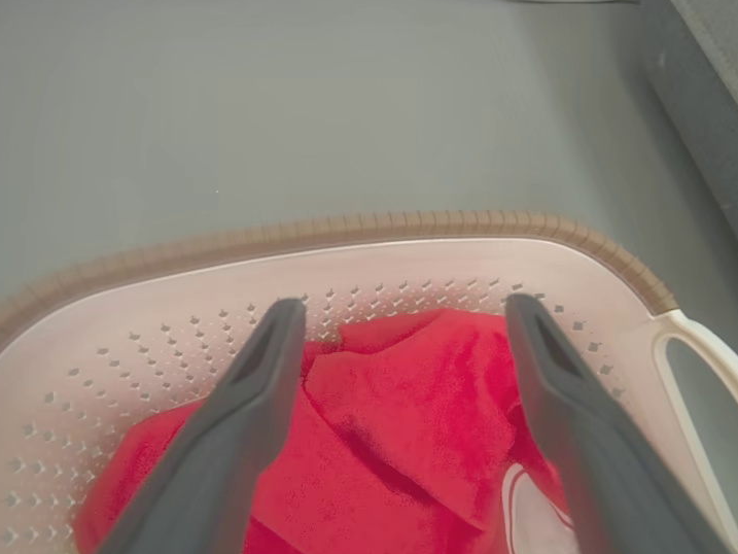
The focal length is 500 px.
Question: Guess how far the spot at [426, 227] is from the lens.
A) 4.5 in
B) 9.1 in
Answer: B) 9.1 in

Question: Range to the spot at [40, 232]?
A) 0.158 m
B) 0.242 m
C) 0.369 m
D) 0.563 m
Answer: C) 0.369 m

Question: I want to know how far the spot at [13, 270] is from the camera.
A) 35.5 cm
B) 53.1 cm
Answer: A) 35.5 cm

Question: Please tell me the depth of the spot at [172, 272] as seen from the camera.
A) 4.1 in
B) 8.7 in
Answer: B) 8.7 in

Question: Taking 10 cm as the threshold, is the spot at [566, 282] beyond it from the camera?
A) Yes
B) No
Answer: A) Yes

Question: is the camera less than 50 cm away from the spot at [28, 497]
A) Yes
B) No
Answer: A) Yes

